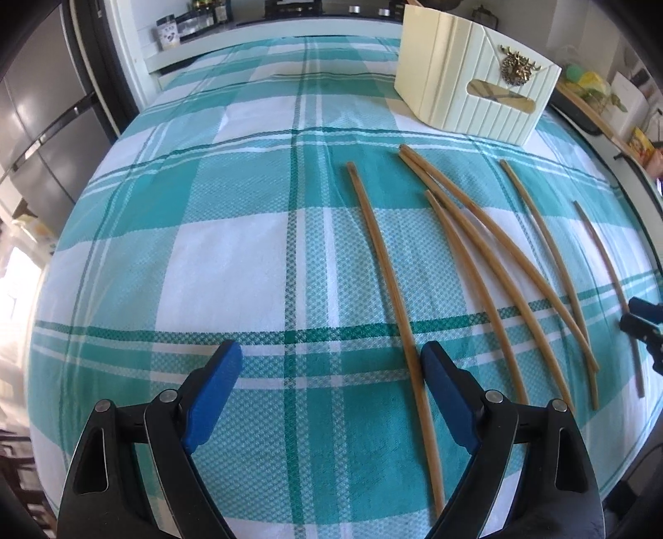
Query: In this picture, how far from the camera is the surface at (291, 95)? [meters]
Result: I'd say 0.236m.
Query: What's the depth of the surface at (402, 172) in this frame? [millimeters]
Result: About 174mm from the camera.
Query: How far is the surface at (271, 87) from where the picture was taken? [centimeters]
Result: 25.2cm.
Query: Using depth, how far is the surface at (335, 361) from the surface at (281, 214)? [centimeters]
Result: Straight line: 9.3cm.
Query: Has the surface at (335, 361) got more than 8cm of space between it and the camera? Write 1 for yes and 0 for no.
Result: 1
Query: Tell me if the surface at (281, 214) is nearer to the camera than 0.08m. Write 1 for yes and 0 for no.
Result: 0
